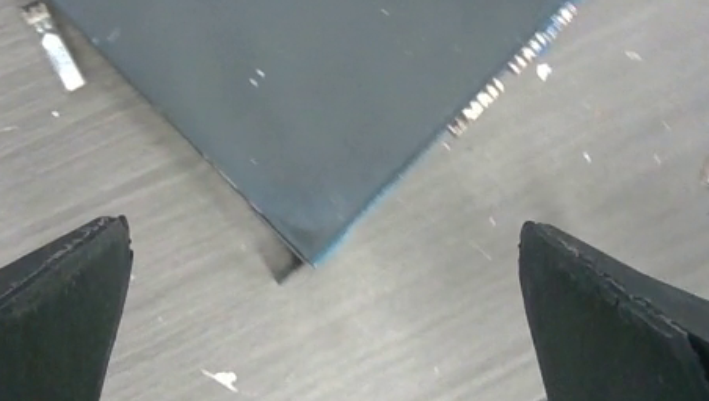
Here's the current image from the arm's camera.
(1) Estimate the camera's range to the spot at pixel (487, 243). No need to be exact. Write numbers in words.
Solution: forty-four centimetres
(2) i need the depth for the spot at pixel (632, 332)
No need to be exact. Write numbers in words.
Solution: ten centimetres
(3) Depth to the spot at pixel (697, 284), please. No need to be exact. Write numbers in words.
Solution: forty-six centimetres
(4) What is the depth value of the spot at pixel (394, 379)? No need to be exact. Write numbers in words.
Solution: forty-three centimetres
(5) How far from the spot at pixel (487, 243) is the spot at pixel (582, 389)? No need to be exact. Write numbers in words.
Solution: thirty-three centimetres
